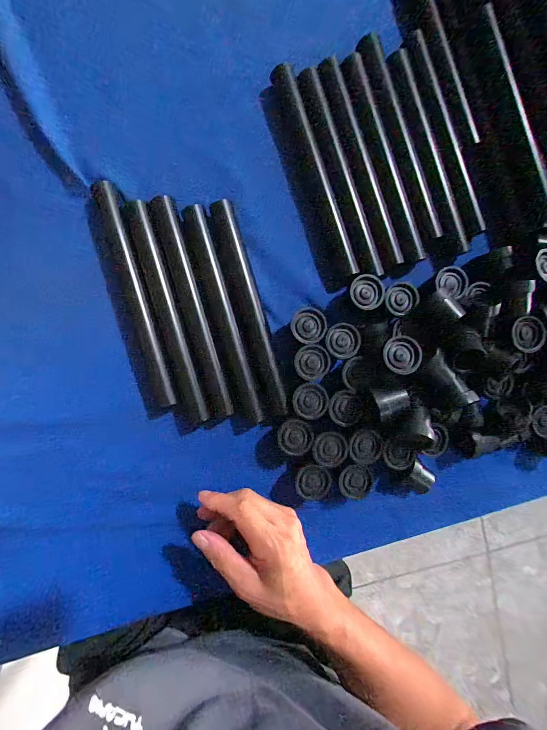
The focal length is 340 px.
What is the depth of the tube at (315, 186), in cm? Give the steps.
Edges: (277, 66), (348, 278)
Actual size ≈ 23.3 cm
Size in pixels = √((348 − 277)² + (278 − 66)²) = 224 px
Distance = focal length × actual size / size in pixels = 340 × 23.3 / 224 = 35.4 cm
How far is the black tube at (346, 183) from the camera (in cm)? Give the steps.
Edges: (305, 70), (376, 275)
Actual size ≈ 22.6 cm
Size in pixels = √((376 − 305)² + (275 − 70)²) = 217 px
Distance = focal length × actual size / size in pixels = 340 × 22.6 / 217 = 35.4 cm
